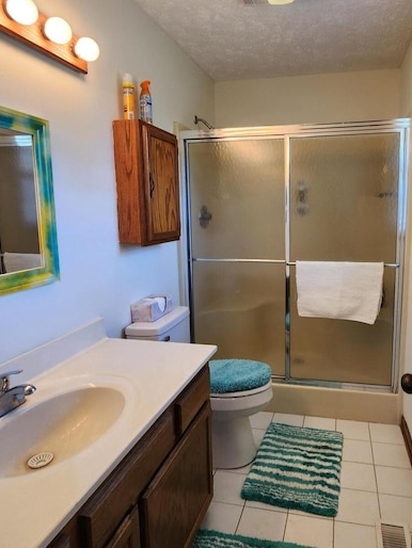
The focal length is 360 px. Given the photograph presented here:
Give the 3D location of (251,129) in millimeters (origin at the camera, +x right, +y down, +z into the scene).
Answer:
(310, -950, 2307)

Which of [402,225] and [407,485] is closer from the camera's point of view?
[407,485]

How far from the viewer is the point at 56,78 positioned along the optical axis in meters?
1.39

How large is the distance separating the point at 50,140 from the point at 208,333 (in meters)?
1.69

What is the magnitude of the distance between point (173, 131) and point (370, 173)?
126 centimetres

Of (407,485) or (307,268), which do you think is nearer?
(407,485)

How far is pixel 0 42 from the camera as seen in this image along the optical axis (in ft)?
3.89

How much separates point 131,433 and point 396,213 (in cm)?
189

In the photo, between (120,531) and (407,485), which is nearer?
(120,531)

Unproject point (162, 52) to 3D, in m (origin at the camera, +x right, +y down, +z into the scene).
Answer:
(-0.23, -1.26, 2.06)

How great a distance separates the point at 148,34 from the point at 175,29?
0.21 m

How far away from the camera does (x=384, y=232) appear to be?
2.10m

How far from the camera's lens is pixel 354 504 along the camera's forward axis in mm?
1638

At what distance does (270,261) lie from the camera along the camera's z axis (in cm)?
244

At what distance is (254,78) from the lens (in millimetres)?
2735

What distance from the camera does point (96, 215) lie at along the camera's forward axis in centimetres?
162

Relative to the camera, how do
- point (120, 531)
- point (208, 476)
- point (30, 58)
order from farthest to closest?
1. point (208, 476)
2. point (30, 58)
3. point (120, 531)

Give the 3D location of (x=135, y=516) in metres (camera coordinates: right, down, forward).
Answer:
(-0.18, 0.64, 1.03)

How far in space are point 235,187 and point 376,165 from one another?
921 mm

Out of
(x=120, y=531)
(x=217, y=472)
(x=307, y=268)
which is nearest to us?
(x=120, y=531)

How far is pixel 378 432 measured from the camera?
2135 mm

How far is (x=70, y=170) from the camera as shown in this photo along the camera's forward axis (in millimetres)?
1478

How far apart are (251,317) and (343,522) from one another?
4.33 ft
